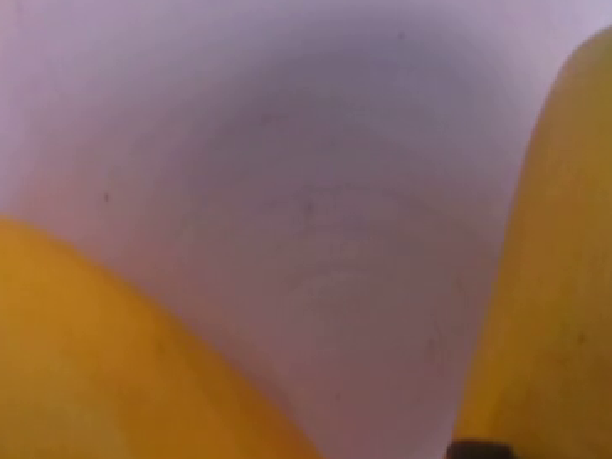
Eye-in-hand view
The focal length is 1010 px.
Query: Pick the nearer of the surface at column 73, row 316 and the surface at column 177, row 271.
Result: surface at column 73, row 316
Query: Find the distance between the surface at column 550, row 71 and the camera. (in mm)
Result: 170
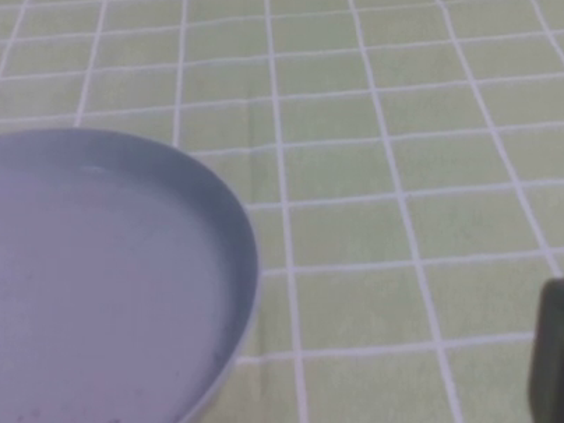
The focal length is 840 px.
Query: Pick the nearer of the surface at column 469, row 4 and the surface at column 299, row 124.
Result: surface at column 299, row 124
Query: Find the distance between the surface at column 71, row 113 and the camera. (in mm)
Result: 436
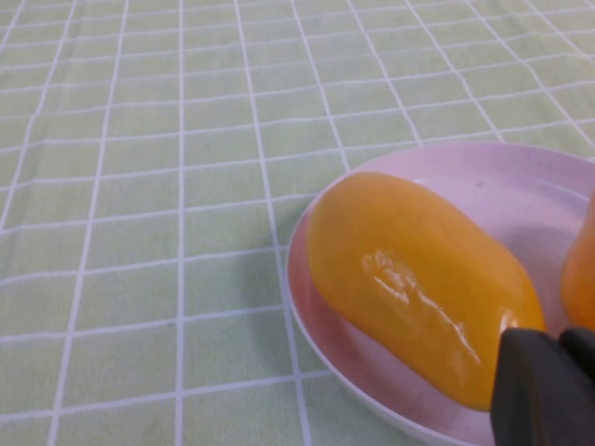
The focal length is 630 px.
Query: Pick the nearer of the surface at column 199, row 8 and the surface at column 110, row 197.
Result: surface at column 110, row 197
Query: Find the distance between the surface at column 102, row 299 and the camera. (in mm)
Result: 299
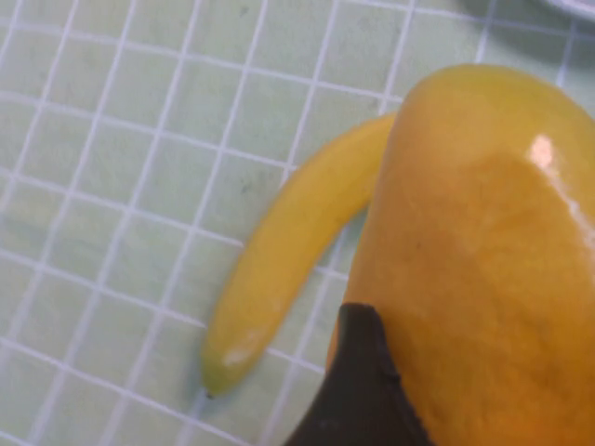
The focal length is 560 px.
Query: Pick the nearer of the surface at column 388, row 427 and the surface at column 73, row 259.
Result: surface at column 388, row 427
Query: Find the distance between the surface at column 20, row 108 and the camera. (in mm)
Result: 347
